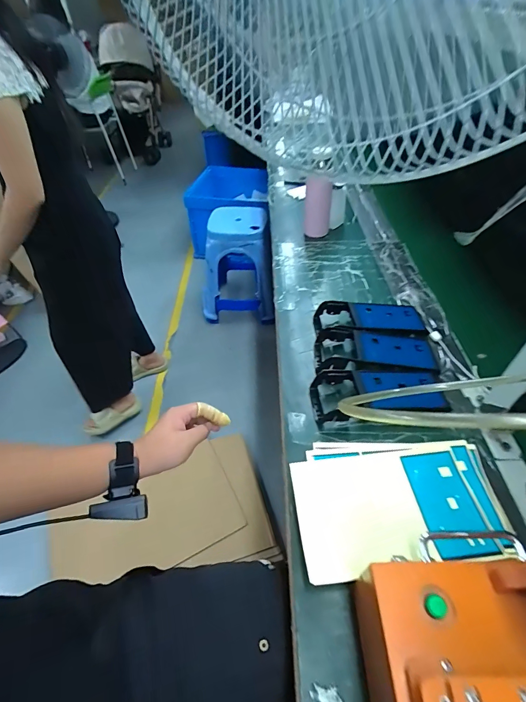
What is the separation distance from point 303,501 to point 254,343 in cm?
146.6

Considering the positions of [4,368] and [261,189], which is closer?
[4,368]

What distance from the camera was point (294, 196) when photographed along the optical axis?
124.6 centimetres

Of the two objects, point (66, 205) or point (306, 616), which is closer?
point (306, 616)

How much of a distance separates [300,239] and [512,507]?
2.651 ft

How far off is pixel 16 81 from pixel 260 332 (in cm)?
135.9

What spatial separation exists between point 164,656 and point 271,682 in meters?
0.130

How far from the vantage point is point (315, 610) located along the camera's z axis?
1.284ft

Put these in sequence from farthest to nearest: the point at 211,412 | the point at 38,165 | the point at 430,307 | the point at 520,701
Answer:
the point at 38,165 > the point at 430,307 > the point at 211,412 > the point at 520,701

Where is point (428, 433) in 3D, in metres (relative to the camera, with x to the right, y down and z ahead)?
(0.258, 0.129, 0.535)

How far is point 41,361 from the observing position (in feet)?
5.907

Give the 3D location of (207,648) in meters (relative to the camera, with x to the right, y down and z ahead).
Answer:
(-0.066, 0.349, 0.404)

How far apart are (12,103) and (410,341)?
0.943m

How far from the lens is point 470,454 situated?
480 millimetres

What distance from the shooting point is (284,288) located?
833 mm

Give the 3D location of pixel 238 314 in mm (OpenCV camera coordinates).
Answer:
(-136, -201, 1872)

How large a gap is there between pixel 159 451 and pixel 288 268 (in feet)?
1.939

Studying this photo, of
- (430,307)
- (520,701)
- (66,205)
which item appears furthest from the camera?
(66,205)

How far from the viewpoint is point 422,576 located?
307 mm

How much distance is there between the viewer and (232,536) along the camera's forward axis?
1.105 m

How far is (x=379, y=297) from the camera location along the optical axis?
79.2 centimetres

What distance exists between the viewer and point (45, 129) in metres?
0.774

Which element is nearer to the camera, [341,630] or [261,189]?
[341,630]
